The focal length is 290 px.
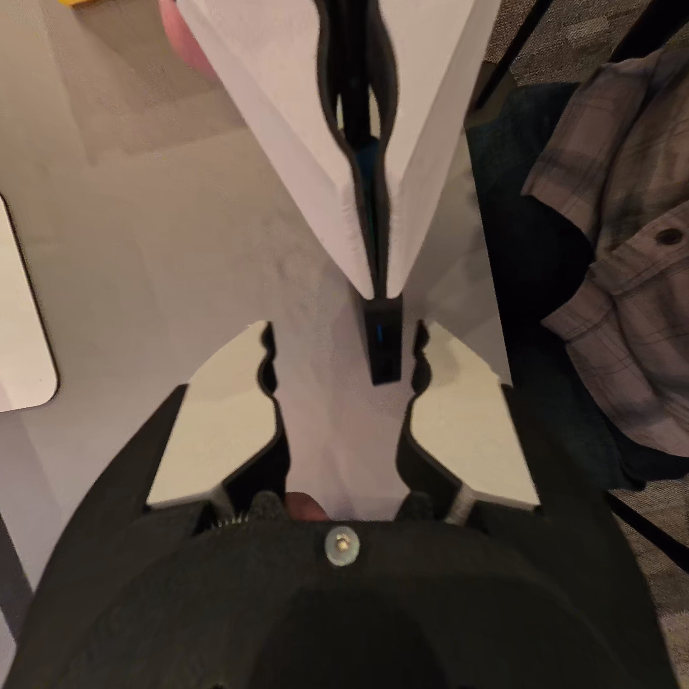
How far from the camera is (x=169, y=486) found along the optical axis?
6.2 centimetres

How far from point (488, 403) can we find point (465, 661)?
0.056 meters

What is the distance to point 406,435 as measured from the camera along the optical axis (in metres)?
0.072

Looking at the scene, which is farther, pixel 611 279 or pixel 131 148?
pixel 131 148

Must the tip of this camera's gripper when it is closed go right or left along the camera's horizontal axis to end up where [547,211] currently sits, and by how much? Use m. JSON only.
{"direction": "right", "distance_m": 0.200}

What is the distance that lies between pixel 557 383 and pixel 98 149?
1.707 feet

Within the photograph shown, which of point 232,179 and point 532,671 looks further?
point 232,179

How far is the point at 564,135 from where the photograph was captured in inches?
10.52

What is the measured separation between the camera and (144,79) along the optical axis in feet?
0.867

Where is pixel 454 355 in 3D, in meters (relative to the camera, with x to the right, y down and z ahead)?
(0.038, 0.004, 0.101)

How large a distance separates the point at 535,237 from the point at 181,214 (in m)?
0.352

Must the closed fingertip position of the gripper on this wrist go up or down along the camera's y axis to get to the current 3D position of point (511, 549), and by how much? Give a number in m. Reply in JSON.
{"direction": "down", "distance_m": 0.047}

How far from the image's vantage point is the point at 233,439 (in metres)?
0.072

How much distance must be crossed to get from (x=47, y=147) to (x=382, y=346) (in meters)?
0.389

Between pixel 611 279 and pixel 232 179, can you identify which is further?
pixel 232 179

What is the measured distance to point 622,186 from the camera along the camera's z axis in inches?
8.91

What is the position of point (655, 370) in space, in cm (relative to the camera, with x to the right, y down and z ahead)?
(26.7, 2.3, 24.9)

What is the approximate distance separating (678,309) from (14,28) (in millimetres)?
601

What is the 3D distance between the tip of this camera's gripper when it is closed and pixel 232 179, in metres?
0.222

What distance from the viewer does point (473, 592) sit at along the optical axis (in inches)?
1.72

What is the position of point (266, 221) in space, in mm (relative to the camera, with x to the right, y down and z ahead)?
(-75, -118, 277)

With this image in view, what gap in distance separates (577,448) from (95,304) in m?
0.526

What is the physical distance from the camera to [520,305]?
0.332m

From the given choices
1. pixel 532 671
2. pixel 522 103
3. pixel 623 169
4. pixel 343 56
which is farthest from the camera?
pixel 522 103

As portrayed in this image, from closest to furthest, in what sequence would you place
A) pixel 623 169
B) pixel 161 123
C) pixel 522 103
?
pixel 623 169, pixel 161 123, pixel 522 103

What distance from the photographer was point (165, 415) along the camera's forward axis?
7.8 cm

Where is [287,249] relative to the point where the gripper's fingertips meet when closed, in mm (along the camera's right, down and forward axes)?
(-55, -81, 137)
